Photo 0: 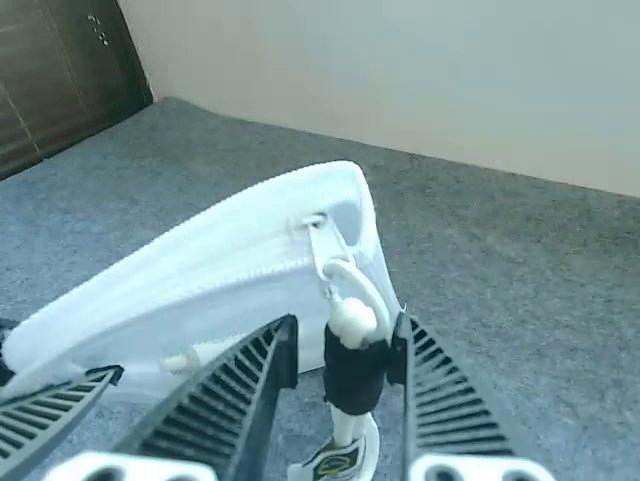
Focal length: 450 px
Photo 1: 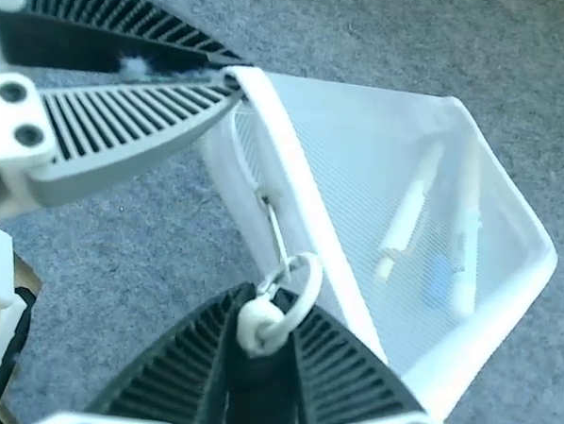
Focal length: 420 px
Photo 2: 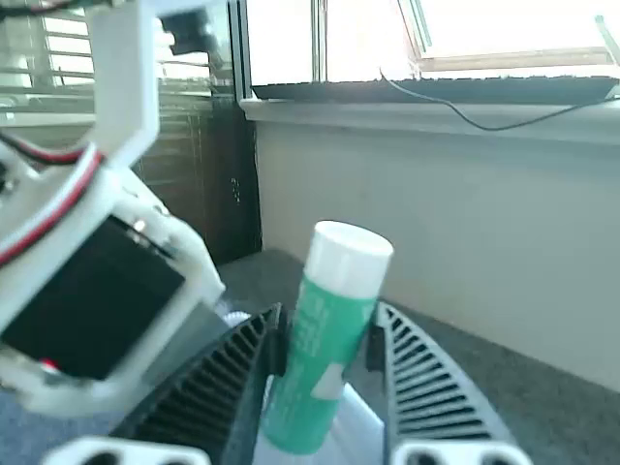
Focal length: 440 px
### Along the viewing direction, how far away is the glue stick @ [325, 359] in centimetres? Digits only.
11.6

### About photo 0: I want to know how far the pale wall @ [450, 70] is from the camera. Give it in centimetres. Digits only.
44.7

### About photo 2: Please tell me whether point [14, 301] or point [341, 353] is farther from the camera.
point [341, 353]

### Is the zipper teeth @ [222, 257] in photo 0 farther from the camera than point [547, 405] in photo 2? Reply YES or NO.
NO

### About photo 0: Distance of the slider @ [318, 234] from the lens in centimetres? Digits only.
13.6

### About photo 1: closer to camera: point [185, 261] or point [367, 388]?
point [367, 388]

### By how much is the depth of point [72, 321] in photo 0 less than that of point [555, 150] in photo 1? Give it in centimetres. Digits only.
16.0

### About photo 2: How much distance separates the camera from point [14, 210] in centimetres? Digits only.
9.5

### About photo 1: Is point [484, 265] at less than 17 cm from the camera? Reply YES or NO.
NO

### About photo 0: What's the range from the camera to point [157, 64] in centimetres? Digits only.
68.1

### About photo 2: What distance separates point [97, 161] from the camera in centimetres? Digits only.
10.1

